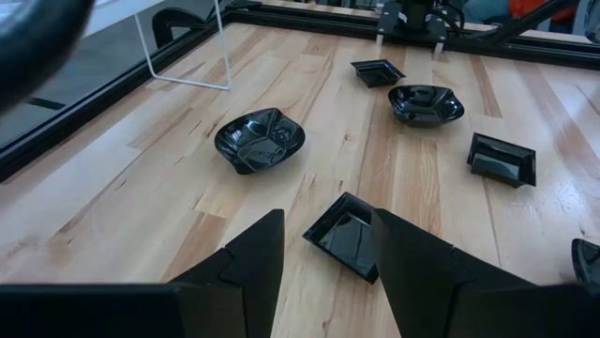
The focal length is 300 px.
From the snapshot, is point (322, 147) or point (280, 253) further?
point (322, 147)

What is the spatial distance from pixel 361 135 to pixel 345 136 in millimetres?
19

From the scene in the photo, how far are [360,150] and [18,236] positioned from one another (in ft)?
1.043

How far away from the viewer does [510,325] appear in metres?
0.045

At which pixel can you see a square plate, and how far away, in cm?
[347, 231], 24.9 cm

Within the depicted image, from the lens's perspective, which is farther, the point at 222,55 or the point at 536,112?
the point at 222,55

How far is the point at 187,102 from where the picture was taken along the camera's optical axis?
1.305 ft

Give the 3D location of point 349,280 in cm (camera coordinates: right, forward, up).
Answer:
(3.5, 22.5, -8.0)

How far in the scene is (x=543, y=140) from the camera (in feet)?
1.180

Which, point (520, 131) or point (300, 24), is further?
point (300, 24)

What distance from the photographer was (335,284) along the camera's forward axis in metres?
0.223

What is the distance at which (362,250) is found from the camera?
23.6 centimetres

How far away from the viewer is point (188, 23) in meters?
0.545

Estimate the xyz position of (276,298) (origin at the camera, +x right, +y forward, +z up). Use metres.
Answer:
(-0.008, 0.090, -0.038)

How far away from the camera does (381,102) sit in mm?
412

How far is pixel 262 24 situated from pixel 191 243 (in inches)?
20.46

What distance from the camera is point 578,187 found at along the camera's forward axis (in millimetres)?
302

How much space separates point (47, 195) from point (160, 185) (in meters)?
0.100
